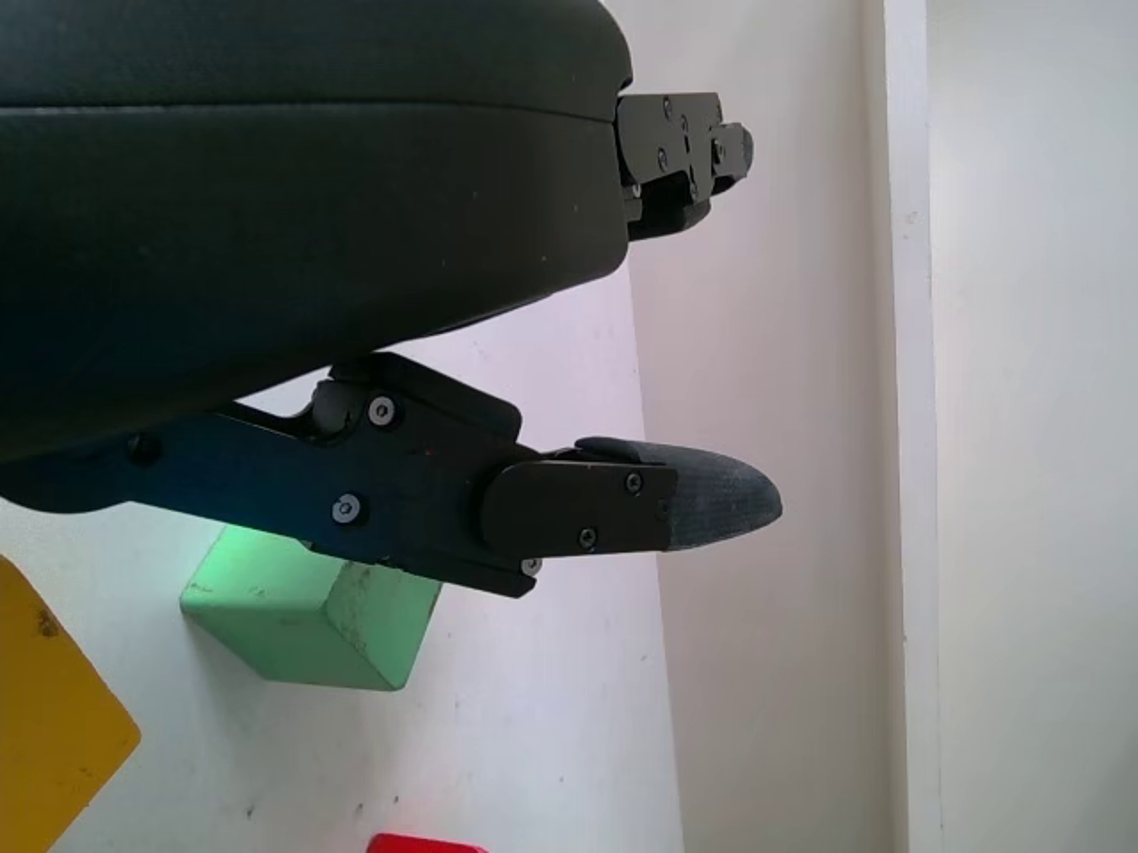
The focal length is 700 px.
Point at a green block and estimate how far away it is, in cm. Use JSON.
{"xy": [312, 613], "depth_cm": 15.7}
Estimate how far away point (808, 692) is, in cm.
60.3
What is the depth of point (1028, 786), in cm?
63.3
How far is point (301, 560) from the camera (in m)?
0.167
